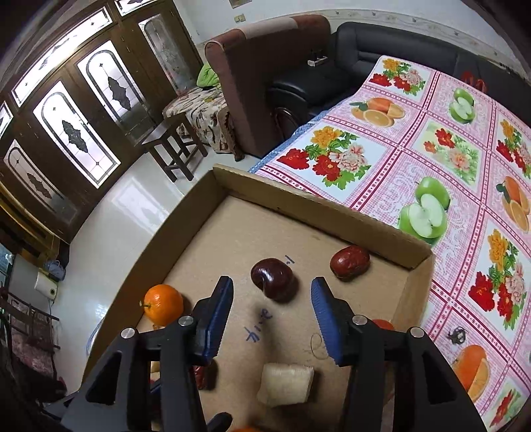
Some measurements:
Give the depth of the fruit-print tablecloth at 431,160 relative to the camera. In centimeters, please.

Around 17.3 centimeters.

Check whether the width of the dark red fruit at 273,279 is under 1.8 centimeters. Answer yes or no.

No

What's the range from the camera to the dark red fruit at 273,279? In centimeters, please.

13.3 centimeters.

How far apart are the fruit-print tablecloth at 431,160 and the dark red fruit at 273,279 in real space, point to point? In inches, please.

The distance is about 8.7 inches.

